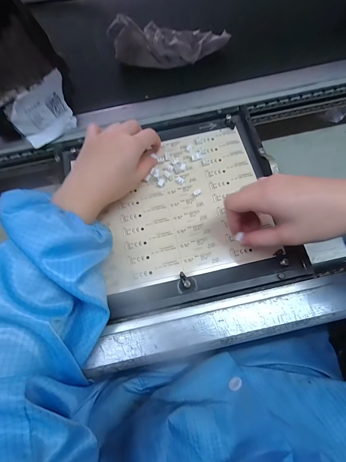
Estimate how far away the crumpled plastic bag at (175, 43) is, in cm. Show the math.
Endpoints: (108, 27), (225, 45)
True size ≈ 20.1 cm
Apparent size = √((225 − 108)² + (45 − 27)²) = 118 px
Focal length ≈ 240 px
Distance from the camera = focal length × true size ÷ apparent size = 240 × 20.1 ÷ 118 = 40.9 cm
